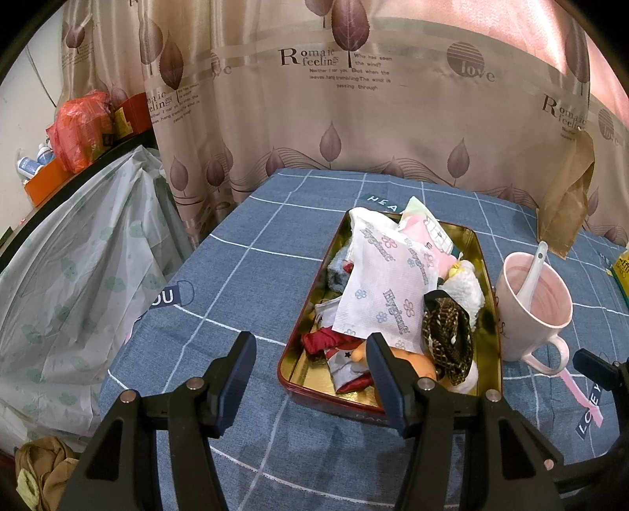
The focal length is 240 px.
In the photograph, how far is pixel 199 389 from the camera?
6.9cm

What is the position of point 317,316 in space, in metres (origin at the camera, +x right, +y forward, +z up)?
(0.006, 0.225, -0.043)

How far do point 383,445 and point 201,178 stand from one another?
68.6 centimetres

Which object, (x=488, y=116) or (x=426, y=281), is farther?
(x=488, y=116)

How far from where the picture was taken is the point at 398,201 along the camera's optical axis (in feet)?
1.317

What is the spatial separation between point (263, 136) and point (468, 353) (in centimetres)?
56.7

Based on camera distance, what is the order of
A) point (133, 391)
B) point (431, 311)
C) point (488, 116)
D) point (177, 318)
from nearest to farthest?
1. point (133, 391)
2. point (431, 311)
3. point (177, 318)
4. point (488, 116)

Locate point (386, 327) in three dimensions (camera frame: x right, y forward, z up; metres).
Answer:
(0.051, 0.154, -0.038)

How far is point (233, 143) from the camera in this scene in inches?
18.67

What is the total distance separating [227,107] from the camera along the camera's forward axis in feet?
1.336

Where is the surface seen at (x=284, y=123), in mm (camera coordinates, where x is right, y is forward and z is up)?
(-58, 466, 330)

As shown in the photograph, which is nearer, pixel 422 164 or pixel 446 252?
pixel 446 252

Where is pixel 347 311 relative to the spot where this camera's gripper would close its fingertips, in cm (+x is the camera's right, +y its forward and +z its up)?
(2.5, 2.7, 0.8)

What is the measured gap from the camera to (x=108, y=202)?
452 mm

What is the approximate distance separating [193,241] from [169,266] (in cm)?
12.7

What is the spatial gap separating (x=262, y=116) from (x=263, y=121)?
12mm

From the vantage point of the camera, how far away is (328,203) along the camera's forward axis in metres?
0.411

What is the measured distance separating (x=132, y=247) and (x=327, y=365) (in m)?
0.608

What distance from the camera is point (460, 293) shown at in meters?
0.181

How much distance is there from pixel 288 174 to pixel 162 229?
406mm

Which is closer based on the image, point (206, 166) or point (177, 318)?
point (177, 318)

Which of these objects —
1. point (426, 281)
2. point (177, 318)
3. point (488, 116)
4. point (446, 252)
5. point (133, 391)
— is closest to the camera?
point (133, 391)

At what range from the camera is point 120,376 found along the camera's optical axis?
194 millimetres

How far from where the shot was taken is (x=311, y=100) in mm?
408

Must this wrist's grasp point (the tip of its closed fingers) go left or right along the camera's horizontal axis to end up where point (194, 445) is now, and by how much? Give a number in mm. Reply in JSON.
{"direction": "left", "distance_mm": 31}

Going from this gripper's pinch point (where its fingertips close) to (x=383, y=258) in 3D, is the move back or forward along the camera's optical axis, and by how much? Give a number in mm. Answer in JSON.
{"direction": "forward", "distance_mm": 39}

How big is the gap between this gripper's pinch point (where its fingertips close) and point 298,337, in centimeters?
6.6
